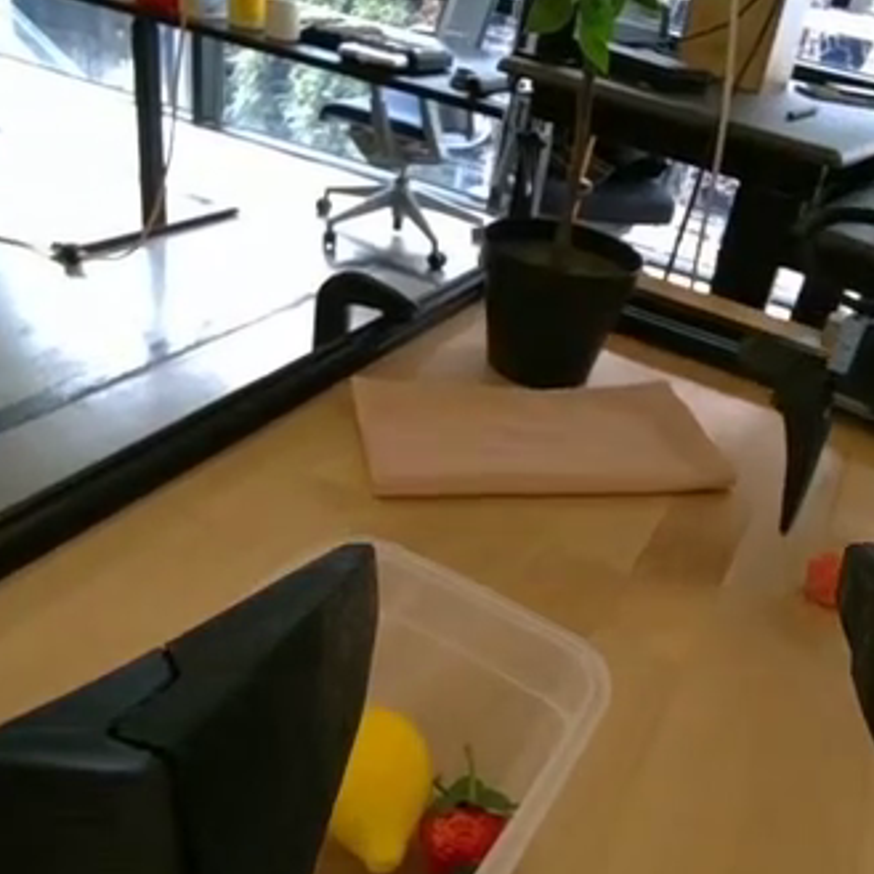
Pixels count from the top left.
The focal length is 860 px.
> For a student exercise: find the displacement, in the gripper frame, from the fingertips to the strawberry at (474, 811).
3.0cm left, 16.4cm down and 13.5cm forward to reach the strawberry at (474, 811).
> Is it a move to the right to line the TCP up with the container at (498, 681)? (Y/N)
N
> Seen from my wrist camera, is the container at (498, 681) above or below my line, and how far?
13.5cm down in the tool frame.
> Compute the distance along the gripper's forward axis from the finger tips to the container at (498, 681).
I'd say 16.8cm.
